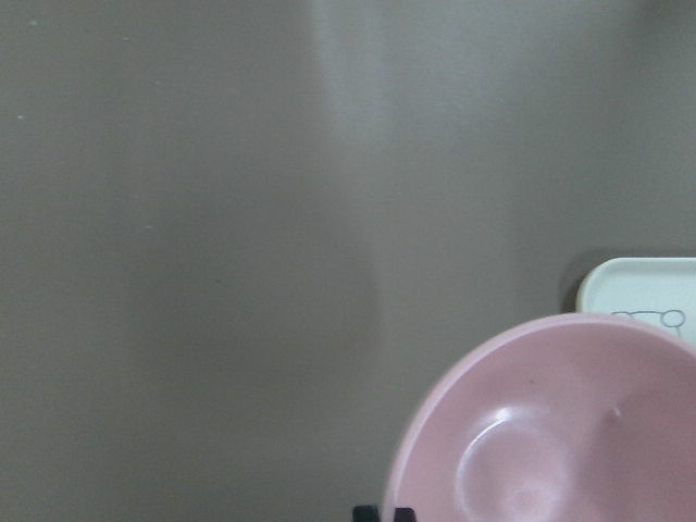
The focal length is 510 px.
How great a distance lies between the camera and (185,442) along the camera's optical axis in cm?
28.9

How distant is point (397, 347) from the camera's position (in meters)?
0.319

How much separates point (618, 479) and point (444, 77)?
0.875 feet

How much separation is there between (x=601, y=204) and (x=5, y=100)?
39.3 centimetres

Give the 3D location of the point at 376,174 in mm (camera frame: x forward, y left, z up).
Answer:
(334, -19, 59)

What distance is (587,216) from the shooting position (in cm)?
35.7

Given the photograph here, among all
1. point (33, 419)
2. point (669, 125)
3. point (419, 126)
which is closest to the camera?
point (33, 419)

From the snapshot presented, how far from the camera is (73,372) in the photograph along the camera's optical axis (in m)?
0.284

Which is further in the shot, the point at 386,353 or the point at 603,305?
the point at 603,305

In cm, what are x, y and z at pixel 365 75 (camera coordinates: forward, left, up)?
(34.3, -1.2, 12.8)

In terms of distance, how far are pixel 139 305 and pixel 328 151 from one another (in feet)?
0.493

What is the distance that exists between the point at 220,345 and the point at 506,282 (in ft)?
0.621

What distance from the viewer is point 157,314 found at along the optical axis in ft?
0.973

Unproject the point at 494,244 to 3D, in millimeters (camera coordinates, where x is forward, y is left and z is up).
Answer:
(341, -98, 13)

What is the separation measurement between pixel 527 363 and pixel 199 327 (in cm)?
18.8

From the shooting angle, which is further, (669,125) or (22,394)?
(669,125)

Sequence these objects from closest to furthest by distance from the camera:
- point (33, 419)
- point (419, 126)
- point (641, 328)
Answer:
point (641, 328) < point (33, 419) < point (419, 126)

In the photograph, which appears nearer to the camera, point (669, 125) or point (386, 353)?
point (386, 353)

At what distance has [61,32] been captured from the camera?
311mm

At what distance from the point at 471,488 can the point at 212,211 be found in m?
0.210

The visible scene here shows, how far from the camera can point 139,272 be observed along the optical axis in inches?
11.74

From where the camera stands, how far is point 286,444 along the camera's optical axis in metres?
0.299

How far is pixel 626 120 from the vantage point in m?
0.375
